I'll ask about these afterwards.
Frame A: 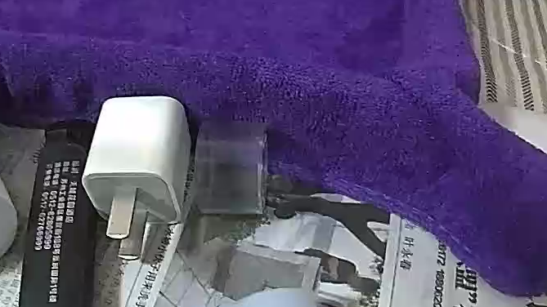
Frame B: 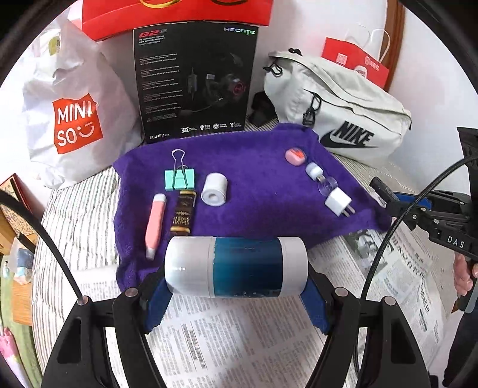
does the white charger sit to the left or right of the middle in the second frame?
right
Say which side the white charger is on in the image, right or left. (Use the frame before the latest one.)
left
